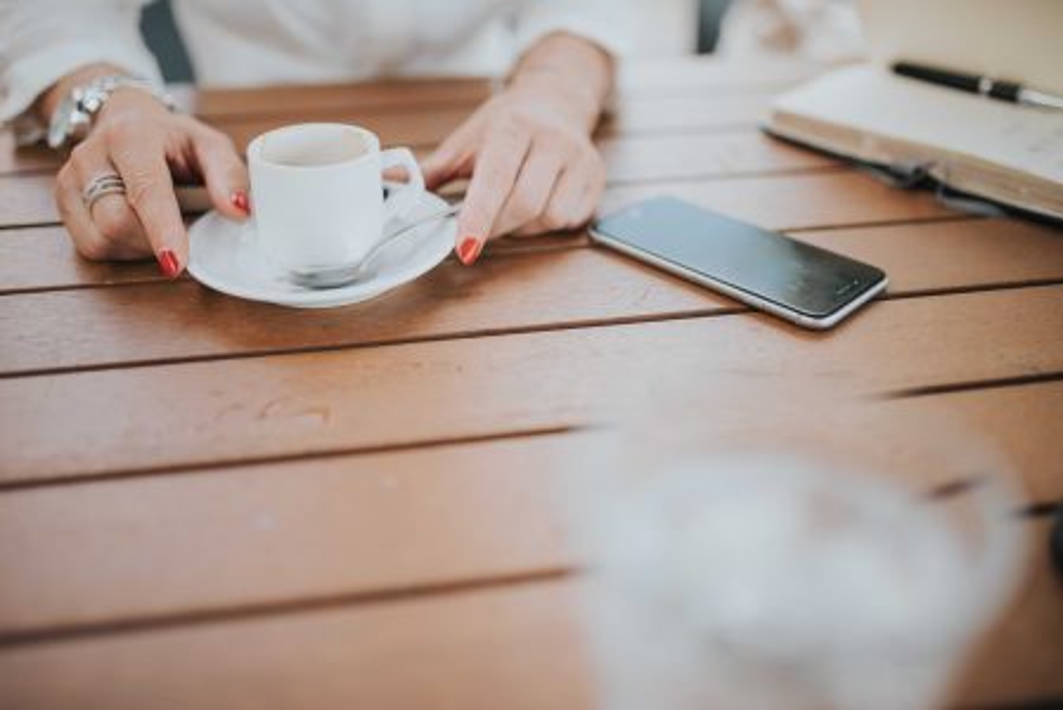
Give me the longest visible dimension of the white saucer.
113mm, roughly.
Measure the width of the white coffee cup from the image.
Around 60mm, I'd say.
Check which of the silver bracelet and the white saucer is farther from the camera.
Farther: the silver bracelet
